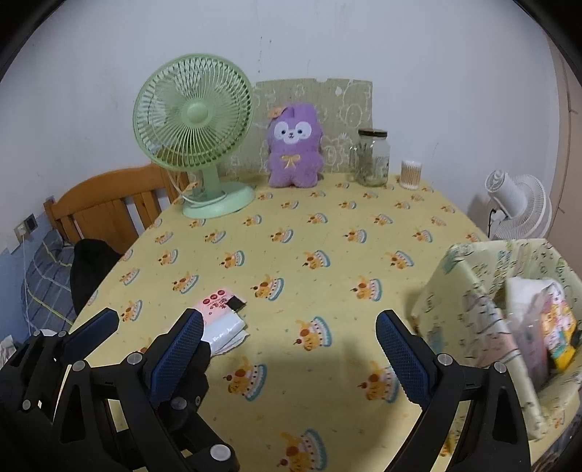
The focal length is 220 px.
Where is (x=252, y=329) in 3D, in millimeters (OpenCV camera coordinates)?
(-38, 81, 219)

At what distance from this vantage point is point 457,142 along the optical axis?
1.681 feet

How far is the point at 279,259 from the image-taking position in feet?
1.02

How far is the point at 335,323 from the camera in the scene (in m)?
0.22

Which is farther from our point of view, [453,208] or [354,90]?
[354,90]

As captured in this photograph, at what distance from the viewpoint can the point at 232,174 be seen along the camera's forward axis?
0.63 metres

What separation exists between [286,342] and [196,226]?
12.15 inches

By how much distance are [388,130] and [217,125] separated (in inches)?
18.64

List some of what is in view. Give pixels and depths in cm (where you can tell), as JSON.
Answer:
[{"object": "fabric basket", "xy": [469, 283], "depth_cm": 11.2}, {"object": "white fan", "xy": [520, 207]}]

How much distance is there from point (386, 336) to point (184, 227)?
0.42 m

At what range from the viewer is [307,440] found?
4.89 inches

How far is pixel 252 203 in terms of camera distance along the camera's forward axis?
47.6 centimetres

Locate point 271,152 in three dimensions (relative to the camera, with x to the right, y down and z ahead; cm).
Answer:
(-4.5, -24.4, 52.1)

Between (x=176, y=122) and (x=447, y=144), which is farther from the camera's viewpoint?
(x=447, y=144)

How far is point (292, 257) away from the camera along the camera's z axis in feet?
1.02

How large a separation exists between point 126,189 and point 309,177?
0.63 metres

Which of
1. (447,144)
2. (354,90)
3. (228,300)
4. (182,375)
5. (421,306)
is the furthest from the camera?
(447,144)

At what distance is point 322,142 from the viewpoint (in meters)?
0.57
